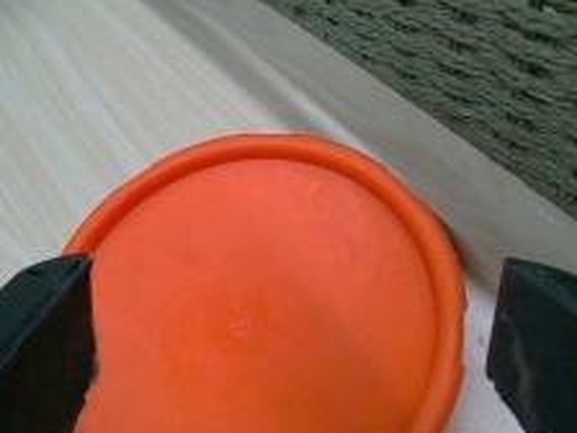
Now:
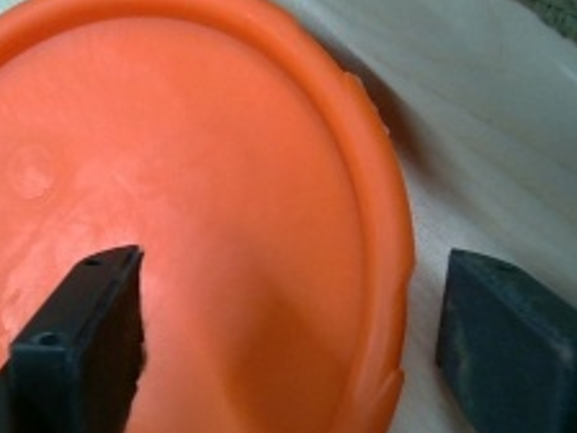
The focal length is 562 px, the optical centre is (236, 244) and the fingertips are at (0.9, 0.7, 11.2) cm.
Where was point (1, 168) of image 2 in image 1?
[161, 252]
